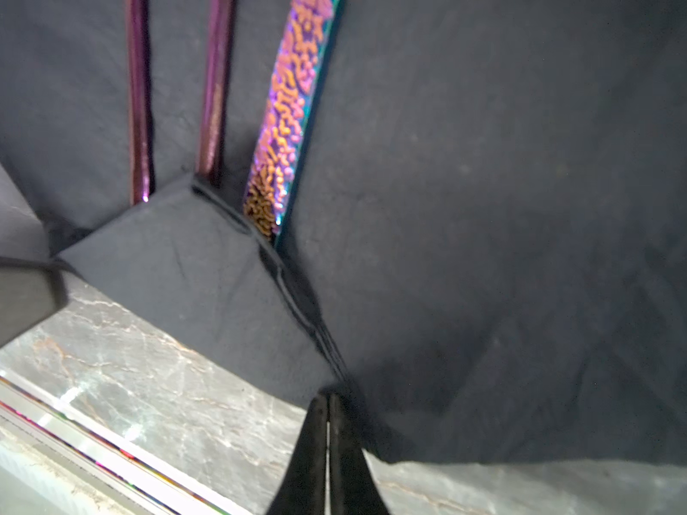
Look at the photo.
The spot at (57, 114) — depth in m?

0.085 metres.

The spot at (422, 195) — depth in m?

0.067 metres.

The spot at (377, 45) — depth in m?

0.058 metres.

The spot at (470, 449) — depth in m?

0.089 metres.

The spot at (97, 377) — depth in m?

0.141 metres.

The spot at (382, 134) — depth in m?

0.064 metres.

